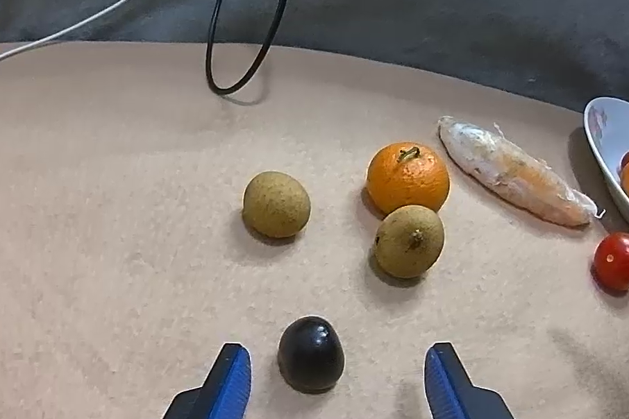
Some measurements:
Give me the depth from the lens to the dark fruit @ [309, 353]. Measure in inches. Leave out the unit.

5.0

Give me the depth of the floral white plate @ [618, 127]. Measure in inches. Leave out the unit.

11.0

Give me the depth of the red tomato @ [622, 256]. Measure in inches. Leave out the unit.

7.2

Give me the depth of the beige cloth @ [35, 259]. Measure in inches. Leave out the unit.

5.3

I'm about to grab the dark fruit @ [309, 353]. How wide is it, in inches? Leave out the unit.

0.8

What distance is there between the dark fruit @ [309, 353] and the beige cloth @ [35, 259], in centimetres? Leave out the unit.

11.2

